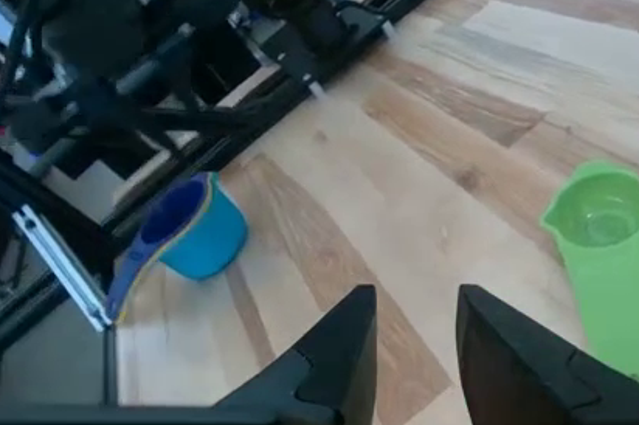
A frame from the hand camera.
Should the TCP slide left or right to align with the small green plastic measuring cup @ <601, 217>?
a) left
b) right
b)
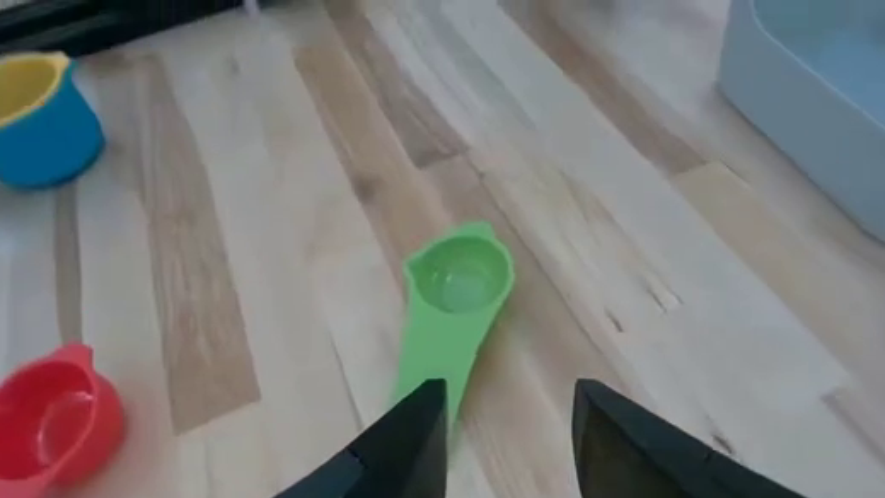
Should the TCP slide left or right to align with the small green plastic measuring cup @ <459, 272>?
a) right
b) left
b)
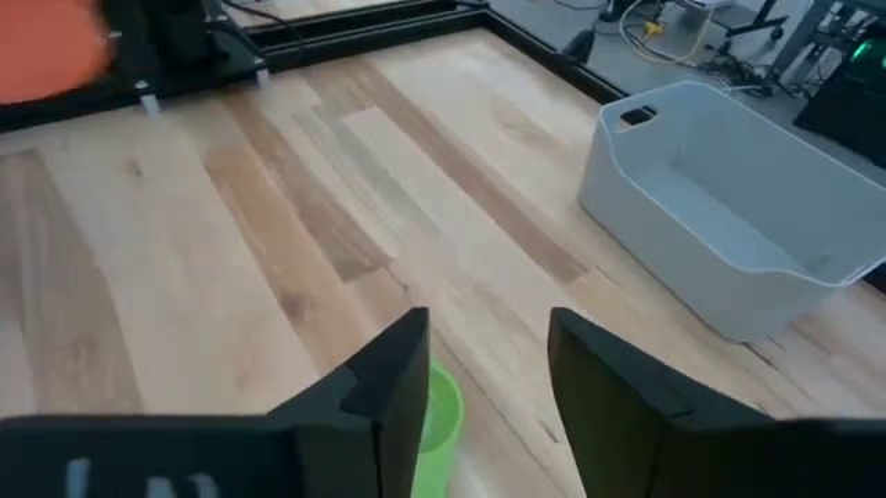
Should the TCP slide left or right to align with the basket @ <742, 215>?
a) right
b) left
a)
